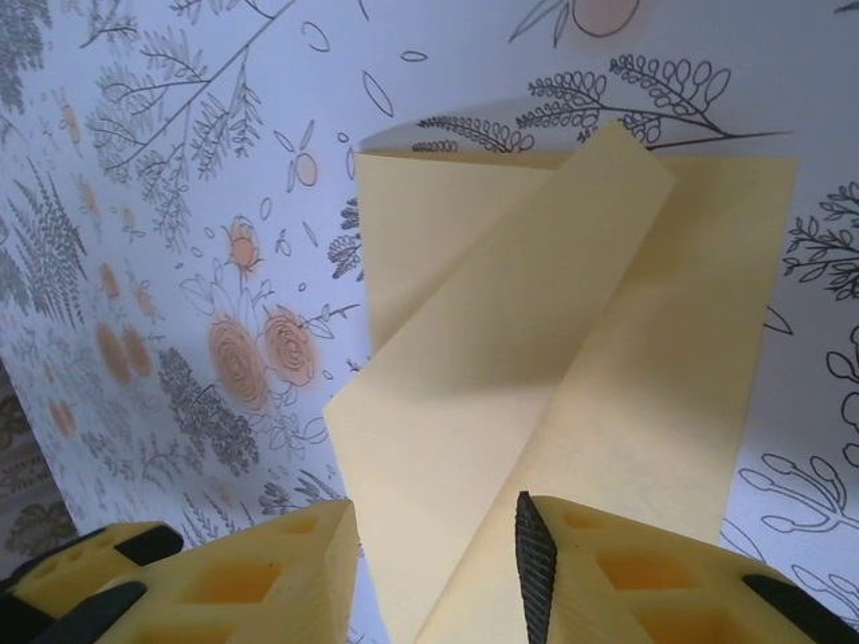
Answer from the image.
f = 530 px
From the hand's current position, the orange rose at (287,338) is to the left.
Aligning the claw with the paper at (451,396) in the gripper frame takes 3 mm right and 3 mm up.
The remaining forward travel before the fingers are even with the paper at (451,396) is 36 mm.
Counting only the direction the gripper points, the orange rose at (287,338) is ahead of the jaw tips by 92 mm.
